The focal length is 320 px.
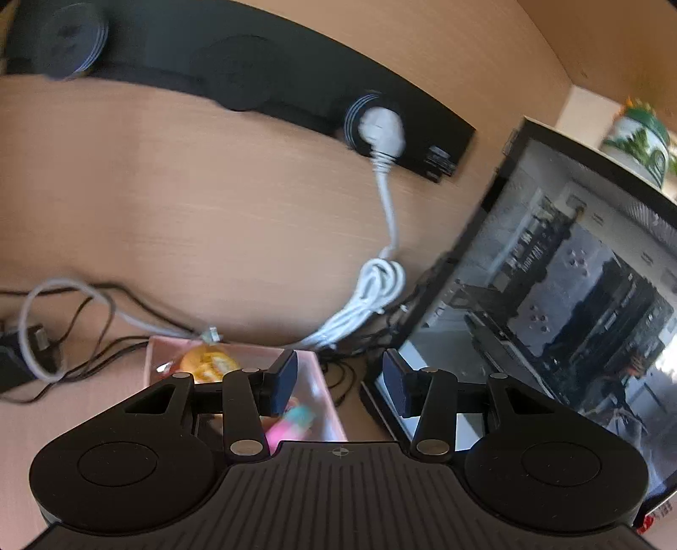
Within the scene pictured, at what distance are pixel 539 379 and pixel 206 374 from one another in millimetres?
322

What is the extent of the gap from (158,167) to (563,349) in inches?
16.01

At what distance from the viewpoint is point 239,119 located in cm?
24.5

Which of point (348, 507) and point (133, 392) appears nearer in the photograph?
point (348, 507)

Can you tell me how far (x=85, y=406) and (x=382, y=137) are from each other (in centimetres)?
39.8

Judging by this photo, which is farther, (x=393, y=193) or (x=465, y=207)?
(x=465, y=207)

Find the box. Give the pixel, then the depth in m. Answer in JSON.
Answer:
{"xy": [324, 385], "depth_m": 0.347}

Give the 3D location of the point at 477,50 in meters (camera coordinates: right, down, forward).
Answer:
(0.161, -0.266, 0.273)

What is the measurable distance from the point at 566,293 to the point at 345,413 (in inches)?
12.42

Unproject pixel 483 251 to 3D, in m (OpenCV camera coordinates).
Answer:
(0.156, -0.030, 0.316)

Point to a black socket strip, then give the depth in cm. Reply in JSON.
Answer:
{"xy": [296, 85], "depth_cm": 23.3}

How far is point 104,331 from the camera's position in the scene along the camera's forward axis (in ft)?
0.98

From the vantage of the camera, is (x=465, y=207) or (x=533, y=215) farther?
(x=465, y=207)

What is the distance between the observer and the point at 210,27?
17.4cm

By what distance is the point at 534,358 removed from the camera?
0.26 metres

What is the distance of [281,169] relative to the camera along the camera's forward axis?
0.29m

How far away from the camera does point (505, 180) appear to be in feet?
0.94

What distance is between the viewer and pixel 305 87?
0.24 metres

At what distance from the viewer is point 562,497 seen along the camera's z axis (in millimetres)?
37
